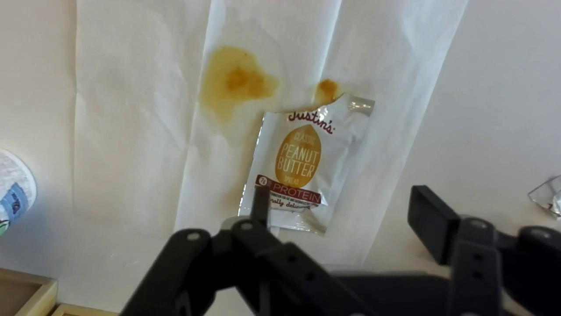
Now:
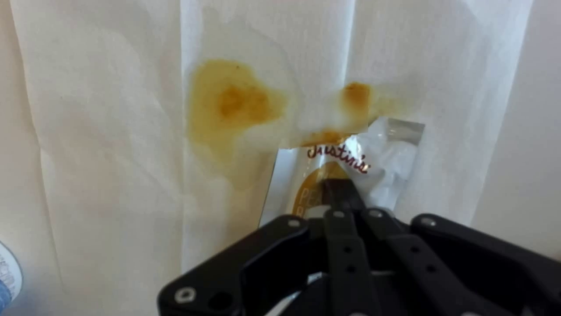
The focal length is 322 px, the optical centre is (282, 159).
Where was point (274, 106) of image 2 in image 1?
[268, 88]
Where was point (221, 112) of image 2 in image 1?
[228, 86]
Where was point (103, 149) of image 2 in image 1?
[130, 100]
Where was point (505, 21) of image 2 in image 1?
[431, 54]
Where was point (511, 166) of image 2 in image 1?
[423, 153]
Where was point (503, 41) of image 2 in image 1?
[428, 67]
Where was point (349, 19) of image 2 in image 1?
[330, 35]
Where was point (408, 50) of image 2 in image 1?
[366, 63]
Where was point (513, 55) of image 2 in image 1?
[433, 77]
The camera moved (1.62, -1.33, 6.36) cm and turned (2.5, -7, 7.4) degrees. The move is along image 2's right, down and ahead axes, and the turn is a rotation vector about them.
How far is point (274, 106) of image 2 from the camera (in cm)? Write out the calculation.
In image 1: (268, 88)
Lens distortion: small
With the camera's turn undone = (268, 88) rotated by (-2.5, 7, -7.4) degrees = (299, 102)
Shift in x = 299 - 274 = 25 px
Pixels from centre = 299 - 282 = 17 px
Depth = (focal length · move right - pixels from centre · move ahead) / shift = (322 · 1.62 - 17 · 6.36) / 25 = (521.64 - 108.12) / 25 = 413.52 / 25 = 16.5 cm
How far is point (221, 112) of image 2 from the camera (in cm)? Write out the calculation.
In image 1: (228, 86)
Lens distortion: small
With the camera's turn undone = (228, 86) rotated by (-2.5, 7, -7.4) degrees = (260, 106)
Shift in x = 260 - 221 = 39 px
Pixels from centre = 260 - 282 = -22 px
Depth = (focal length · move right - pixels from centre · move ahead) / shift = (322 · 1.62 - (-22) · 6.36) / 39 = (521.64 - (-139.92)) / 39 = 661.56 / 39 = 17.0 cm
